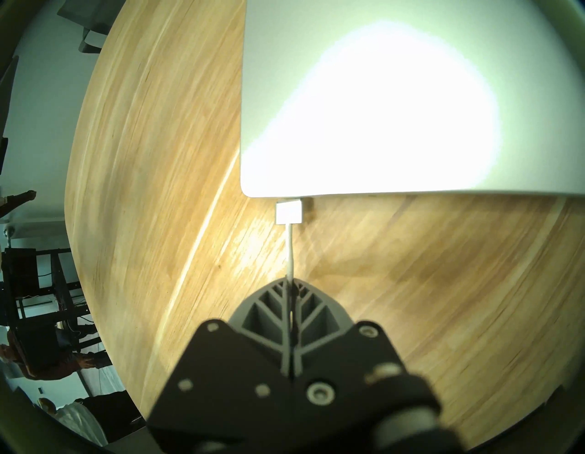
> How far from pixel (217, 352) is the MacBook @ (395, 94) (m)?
0.118 m
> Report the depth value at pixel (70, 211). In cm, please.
41.5 cm
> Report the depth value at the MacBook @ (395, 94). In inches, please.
3.5 in
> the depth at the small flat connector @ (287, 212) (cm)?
12.2 cm
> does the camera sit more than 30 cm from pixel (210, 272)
no
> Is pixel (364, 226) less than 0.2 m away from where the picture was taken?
yes
